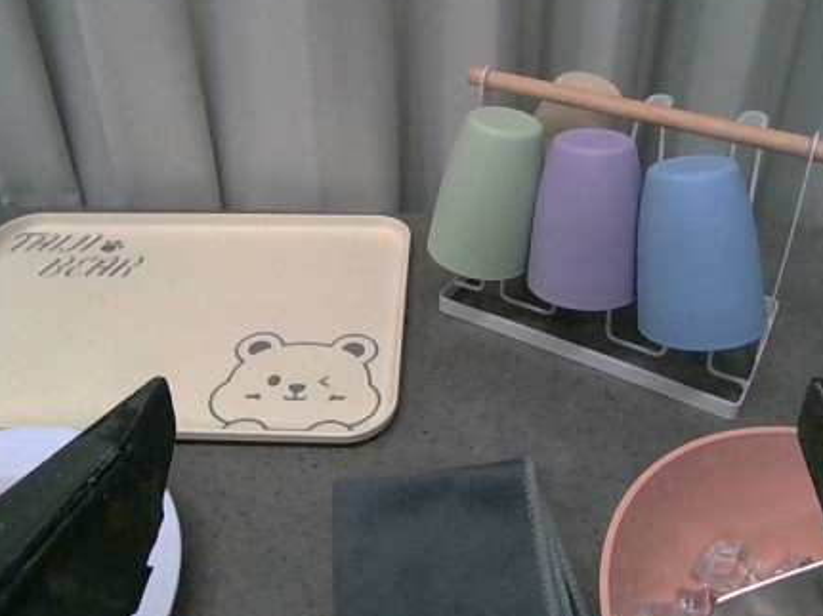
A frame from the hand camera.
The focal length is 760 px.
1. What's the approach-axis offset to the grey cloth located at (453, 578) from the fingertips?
About 6.7 in
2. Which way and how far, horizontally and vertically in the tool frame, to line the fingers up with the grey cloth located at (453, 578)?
0.5 in to the right / 11.1 in down
